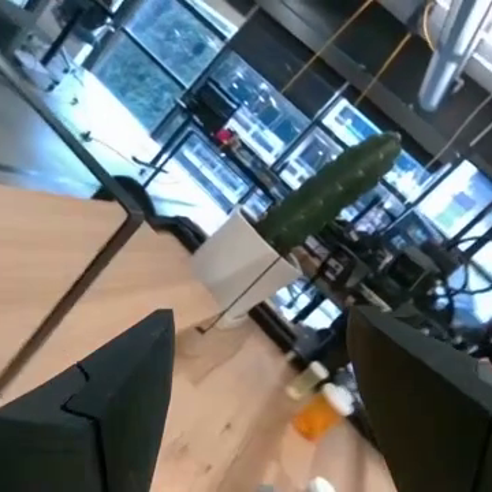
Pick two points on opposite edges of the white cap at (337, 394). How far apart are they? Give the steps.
Physical size: about 4.3 cm
Edge pixels: (329, 383), (350, 413)
Size in the image = sqrt((350 - 329)^2 + (413 - 383)^2) = 37 px
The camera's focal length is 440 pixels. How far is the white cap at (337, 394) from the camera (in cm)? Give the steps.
Depth = focal length * physical size / size in the image = 440 * 4.3 / 37 = 51.1 cm
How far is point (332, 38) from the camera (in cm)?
422.4
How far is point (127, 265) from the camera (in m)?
0.464
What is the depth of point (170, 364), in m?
0.097
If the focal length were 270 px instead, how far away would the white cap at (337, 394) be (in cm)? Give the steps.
Depth = focal length * physical size / size in the image = 270 * 4.3 / 37 = 31.4 cm
